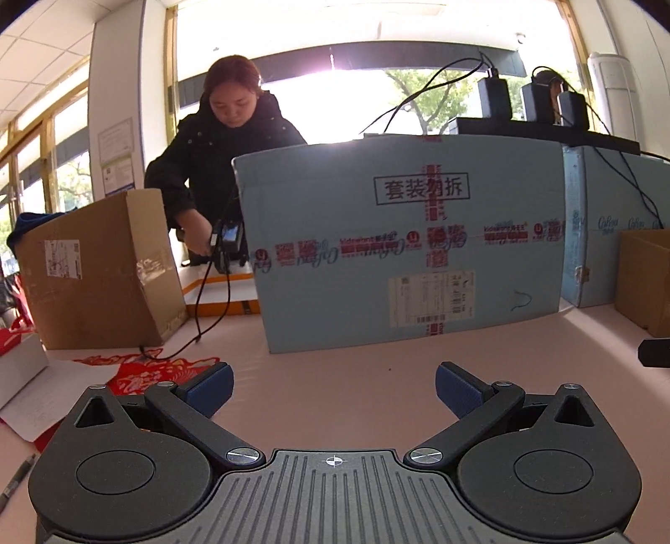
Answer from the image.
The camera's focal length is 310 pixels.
In this image, the depth of the taped brown box at (96, 268) is roughly 45 cm.
The picture puts the pale blue carton at (402, 247) at a depth of 41 cm.
A string stretched from the red paper-cut sheet at (163, 370) to the taped brown box at (96, 268) would measure 25 cm.
The pink bench at (335, 360) lies at roughly 42 cm from the camera.
The picture puts the spot at pixel (426, 378) at a depth of 35 cm.
